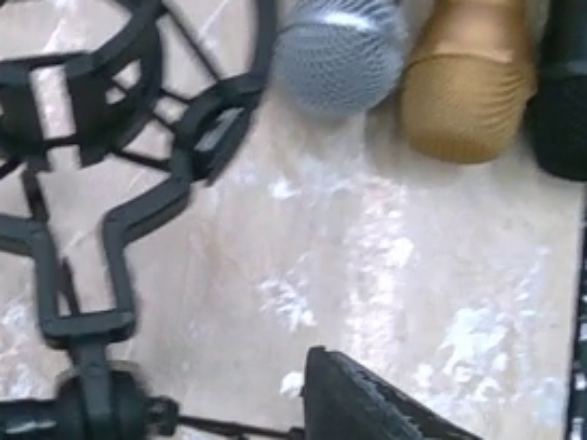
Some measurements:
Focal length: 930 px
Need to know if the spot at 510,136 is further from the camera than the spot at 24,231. Yes.
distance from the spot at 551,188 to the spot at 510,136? ~2.7 centimetres.
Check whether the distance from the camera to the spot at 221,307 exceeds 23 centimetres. Yes.
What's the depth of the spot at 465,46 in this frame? ~35.9 centimetres.
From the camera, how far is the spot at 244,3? ~39.3 centimetres.
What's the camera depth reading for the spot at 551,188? ~40.5 centimetres.
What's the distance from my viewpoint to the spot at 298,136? ~38.7 centimetres.
